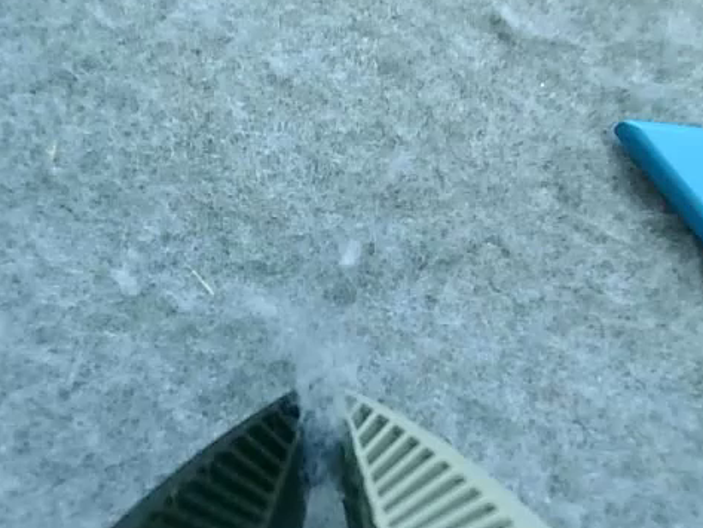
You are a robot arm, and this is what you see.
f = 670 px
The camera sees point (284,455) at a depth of 111 mm.
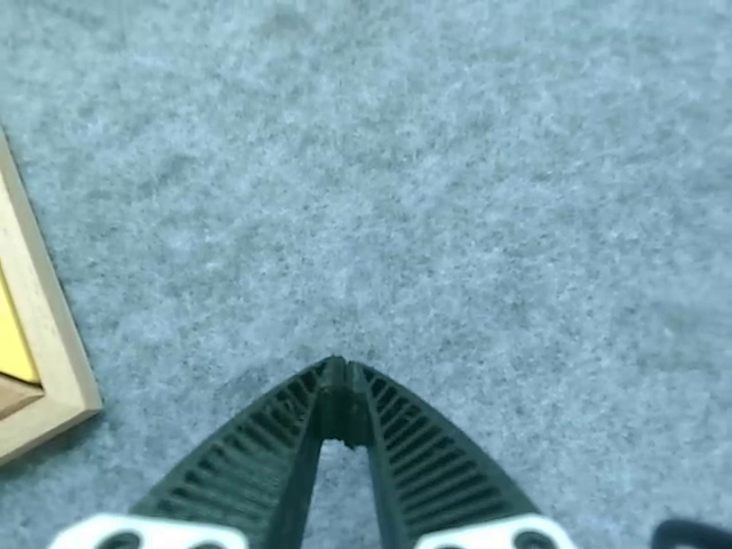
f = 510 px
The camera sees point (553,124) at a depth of 147 mm.
